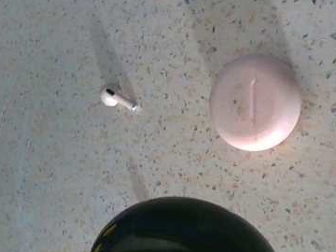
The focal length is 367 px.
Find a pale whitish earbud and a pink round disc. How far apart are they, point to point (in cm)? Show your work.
Pale whitish earbud: at (118, 99), depth ≈ 25.7 cm
Pink round disc: at (256, 101), depth ≈ 17.7 cm
Gap across the image ≈ 8.1 cm
Depth gap = 25.7 - 17.7 = 8.0 cm
Straight-line distance = √(gap across the image² + depth gap²) = √(8.1² + 8.0²) = 11.4 cm
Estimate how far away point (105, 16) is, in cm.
27.9
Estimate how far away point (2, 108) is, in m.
0.396
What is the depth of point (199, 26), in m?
0.223
